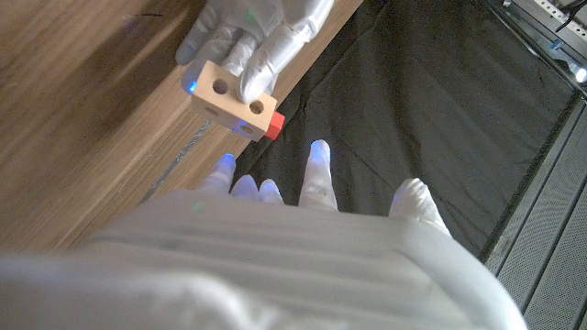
1. Report the point-to-point distance between the spot at pixel (384, 203) and the pale rectangular wooden block located at (230, 99).
0.632 meters
2. More than 0.3 meters between the camera and the pale rectangular wooden block located at (230, 99)? Answer yes or no.
no
3. Tell me the distance between the spot at pixel (126, 57) and the spot at pixel (68, 218).
0.207 meters
4. What's the distance from my viewpoint to the spot at pixel (520, 86)?
0.760 meters
5. Checking: how far is the spot at pixel (113, 195) from my camera right now?
0.297 meters
6. how far between the spot at pixel (113, 195) and the spot at pixel (492, 47)
1.203 meters
7. Straight-line distance, the spot at pixel (512, 278) to the spot at pixel (520, 86)?
1.027 meters
